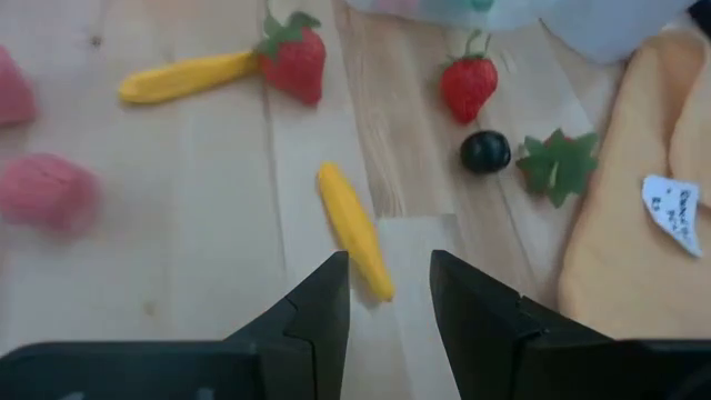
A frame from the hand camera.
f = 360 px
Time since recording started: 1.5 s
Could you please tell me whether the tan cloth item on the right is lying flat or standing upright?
The tan cloth item is lying flat on the surface.
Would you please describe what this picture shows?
A black two-fingered gripper is above a light wooden surface with toy-like strawberries, yellow elongated pieces, a dark round berry, a green leafy piece, pink lumps and a tan cloth item.
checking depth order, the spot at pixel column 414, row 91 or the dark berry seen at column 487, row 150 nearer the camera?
the dark berry seen at column 487, row 150
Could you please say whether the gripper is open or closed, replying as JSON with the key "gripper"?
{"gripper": "open"}
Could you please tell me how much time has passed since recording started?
1.5 seconds
